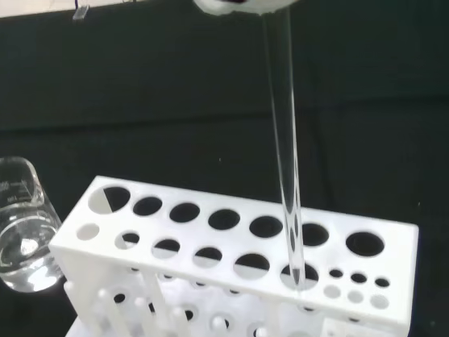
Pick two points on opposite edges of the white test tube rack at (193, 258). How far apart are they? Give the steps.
Physical size ≈ 22.7 cm
Edge pixels: (61, 268), (409, 321)
Size in the image = sqrt((409 - 61)^2 + (321 - 268)^2) = 352 px
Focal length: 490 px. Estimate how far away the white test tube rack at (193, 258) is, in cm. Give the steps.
Depth = focal length * physical size / size in the image = 490 * 22.7 / 352 = 31.6 cm
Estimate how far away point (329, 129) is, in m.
0.52
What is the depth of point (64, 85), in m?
0.66
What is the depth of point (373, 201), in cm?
44.1
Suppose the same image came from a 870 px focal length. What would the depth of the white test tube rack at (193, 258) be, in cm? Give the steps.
Depth = focal length * physical size / size in the image = 870 * 22.7 / 352 = 56.1 cm
